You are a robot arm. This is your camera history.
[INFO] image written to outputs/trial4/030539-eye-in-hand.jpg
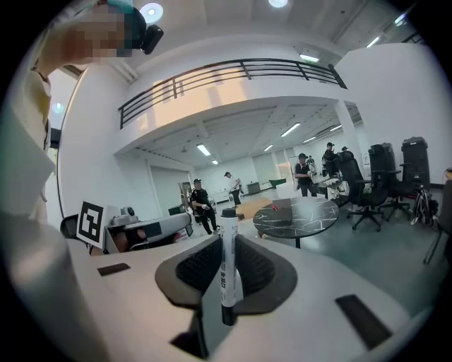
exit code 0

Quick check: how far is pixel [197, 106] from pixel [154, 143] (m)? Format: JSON {"answer_m": 1.79}
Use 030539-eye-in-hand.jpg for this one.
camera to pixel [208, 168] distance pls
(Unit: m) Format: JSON {"answer_m": 6.02}
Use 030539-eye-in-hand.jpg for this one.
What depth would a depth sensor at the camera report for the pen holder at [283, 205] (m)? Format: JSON {"answer_m": 0.87}
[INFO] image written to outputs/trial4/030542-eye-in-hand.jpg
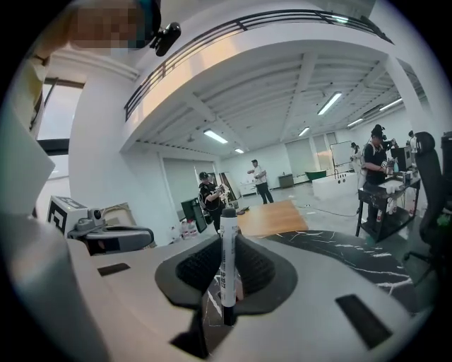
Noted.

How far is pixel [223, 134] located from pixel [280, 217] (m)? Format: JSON {"answer_m": 3.22}
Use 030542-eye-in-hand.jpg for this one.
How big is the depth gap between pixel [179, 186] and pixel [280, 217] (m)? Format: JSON {"answer_m": 2.30}
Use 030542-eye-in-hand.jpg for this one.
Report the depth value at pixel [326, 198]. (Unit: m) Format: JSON {"answer_m": 2.79}
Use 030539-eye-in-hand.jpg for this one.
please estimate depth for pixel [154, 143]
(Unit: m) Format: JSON {"answer_m": 2.54}
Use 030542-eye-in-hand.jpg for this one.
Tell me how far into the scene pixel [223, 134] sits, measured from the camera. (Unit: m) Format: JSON {"answer_m": 3.55}
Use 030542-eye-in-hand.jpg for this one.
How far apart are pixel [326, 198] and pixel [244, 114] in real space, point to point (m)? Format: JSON {"answer_m": 3.73}
